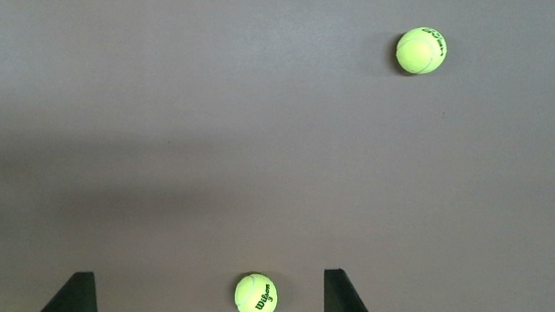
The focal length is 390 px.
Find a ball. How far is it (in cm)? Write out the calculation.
Pixel: (422, 48)
Edges: (422, 27), (422, 73)
Size in pixels = 73 - 27 = 46 px
Actual size ≈ 6.5 cm
Distance = focal length · actual size / size in pixels = 390 · 6.5 / 46 = 55.1 cm
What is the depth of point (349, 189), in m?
0.63
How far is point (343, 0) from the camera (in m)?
0.59
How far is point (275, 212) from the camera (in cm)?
63.6
